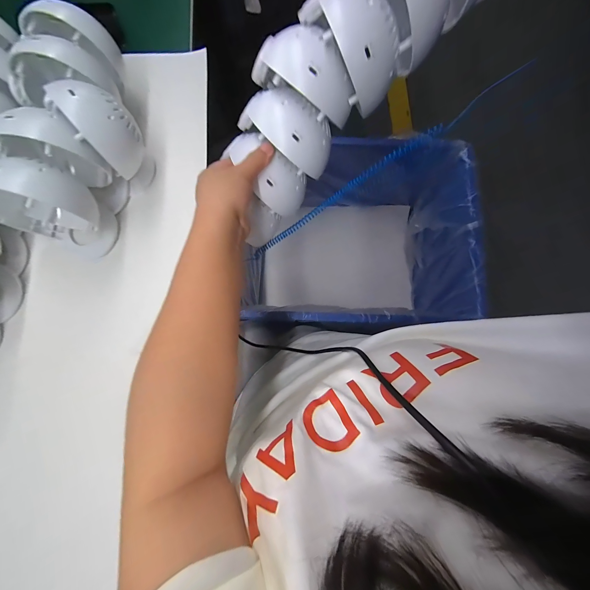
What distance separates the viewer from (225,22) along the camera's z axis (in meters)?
0.670

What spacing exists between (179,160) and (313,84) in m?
0.235

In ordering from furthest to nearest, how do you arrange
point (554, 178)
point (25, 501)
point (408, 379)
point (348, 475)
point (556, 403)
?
point (554, 178) > point (25, 501) > point (408, 379) > point (348, 475) > point (556, 403)

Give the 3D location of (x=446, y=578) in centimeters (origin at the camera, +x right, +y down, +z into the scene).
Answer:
(6.5, 12.3, 11.4)

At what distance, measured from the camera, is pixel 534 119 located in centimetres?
42.2

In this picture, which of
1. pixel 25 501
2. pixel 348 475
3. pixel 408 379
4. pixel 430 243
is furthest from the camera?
pixel 430 243

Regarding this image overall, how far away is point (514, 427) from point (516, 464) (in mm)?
19

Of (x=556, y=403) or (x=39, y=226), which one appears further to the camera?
(x=39, y=226)

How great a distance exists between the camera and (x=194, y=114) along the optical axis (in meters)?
0.410

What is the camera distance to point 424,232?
0.710 metres

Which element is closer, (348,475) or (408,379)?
(348,475)

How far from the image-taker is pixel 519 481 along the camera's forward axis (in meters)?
0.122

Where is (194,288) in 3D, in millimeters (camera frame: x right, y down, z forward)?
(-80, -5, 212)

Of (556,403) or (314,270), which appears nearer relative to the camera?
(556,403)

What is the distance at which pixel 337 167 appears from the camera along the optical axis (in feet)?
2.158

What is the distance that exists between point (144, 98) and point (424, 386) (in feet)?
1.801

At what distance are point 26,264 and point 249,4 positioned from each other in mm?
793

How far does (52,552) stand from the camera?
1.191 ft

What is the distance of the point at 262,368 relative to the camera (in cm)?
46.5

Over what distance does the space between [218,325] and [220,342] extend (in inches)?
0.54

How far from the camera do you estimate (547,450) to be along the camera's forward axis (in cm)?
12.3

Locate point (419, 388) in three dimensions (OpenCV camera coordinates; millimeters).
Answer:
(84, 63, 179)

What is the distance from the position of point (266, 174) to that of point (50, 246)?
330 mm
